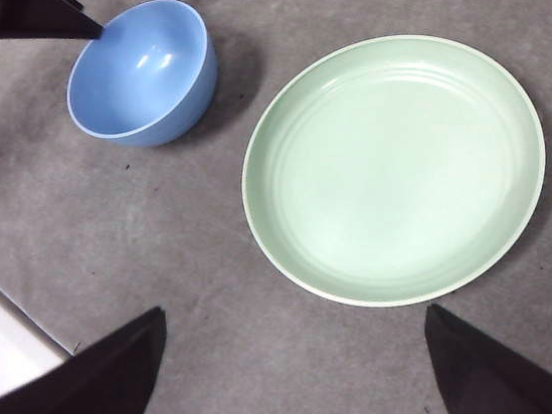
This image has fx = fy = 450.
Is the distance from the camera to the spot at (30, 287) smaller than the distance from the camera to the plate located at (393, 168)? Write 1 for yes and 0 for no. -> 0
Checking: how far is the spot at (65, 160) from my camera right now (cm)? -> 44.8 cm.
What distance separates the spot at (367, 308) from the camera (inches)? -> 11.6 in.
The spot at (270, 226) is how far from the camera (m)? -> 0.329 m.
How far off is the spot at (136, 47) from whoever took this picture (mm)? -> 429 mm.
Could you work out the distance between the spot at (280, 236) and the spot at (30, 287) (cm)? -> 23.3 cm.
